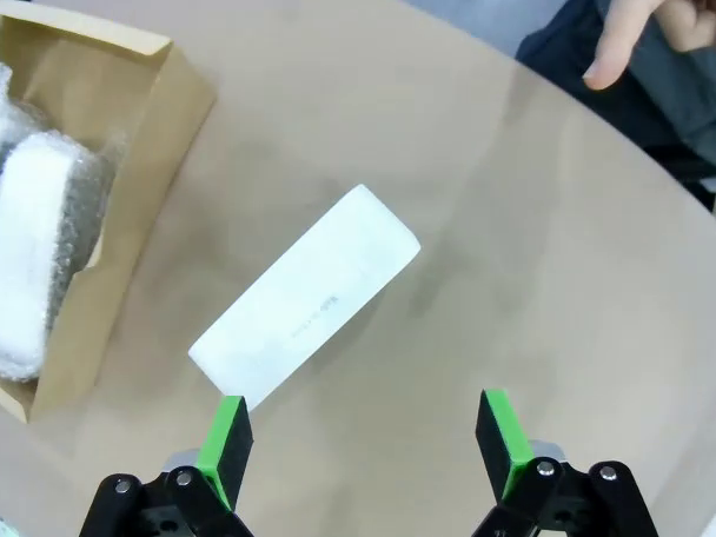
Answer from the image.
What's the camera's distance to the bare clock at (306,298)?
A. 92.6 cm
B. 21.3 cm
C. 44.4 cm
B
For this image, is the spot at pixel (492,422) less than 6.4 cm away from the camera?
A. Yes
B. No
B
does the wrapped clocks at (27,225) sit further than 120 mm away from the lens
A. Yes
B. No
A
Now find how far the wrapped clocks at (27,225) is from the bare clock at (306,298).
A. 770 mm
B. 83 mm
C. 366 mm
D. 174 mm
D
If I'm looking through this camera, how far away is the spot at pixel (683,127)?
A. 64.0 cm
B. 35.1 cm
B
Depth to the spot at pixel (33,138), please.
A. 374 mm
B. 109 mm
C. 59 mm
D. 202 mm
D
